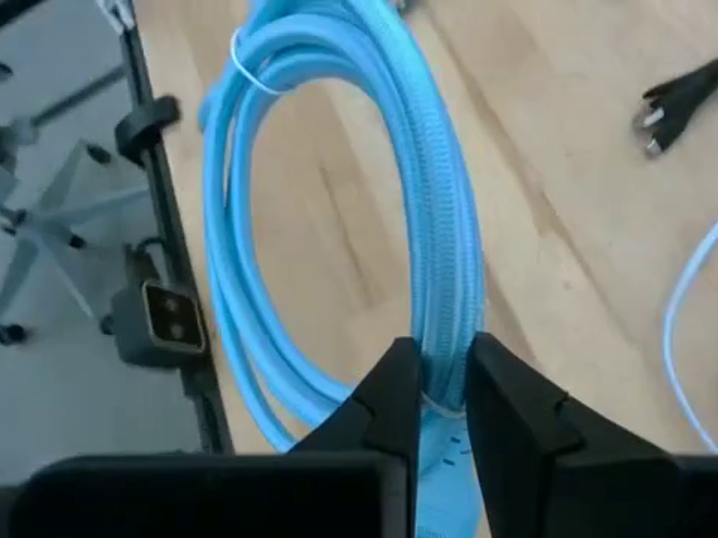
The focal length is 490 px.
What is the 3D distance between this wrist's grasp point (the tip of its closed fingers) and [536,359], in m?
0.16

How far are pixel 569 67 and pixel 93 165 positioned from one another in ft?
5.54

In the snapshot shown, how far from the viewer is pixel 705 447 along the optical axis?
211mm

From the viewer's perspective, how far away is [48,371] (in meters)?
1.42

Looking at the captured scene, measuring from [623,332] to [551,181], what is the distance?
9.5 cm

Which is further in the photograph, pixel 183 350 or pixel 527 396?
pixel 183 350

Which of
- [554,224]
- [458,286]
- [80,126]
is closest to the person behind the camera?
[458,286]

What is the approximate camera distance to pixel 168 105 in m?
0.40

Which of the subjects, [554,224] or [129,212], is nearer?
[554,224]

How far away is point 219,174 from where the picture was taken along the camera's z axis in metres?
0.16

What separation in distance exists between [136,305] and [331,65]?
0.686ft

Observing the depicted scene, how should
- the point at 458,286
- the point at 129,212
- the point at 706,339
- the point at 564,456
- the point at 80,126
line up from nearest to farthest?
the point at 564,456, the point at 458,286, the point at 706,339, the point at 129,212, the point at 80,126

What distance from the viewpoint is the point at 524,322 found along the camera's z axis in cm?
25.7

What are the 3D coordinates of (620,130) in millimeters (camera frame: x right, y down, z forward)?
(152, -81, 272)

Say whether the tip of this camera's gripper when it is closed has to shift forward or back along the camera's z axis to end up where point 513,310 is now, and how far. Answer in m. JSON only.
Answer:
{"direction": "forward", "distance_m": 0.152}

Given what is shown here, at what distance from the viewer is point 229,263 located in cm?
15.9

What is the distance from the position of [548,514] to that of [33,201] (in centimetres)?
191.1

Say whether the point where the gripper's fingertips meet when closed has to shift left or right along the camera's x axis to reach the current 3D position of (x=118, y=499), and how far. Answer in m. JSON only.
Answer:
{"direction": "left", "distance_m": 0.036}

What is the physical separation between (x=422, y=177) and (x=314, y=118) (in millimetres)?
270

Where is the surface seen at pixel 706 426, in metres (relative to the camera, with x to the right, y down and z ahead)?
(0.162, 0.074, 0.213)

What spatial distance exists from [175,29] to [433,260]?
43.8 centimetres

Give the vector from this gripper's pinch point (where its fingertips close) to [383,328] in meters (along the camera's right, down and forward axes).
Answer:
(-0.003, 0.015, 0.175)

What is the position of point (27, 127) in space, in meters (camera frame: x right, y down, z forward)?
(-0.784, -0.335, 1.198)

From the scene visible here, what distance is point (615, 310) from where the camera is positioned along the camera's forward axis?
243 mm

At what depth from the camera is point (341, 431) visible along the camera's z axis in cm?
6.4

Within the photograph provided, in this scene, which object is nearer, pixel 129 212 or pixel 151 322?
pixel 151 322

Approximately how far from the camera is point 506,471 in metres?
0.07
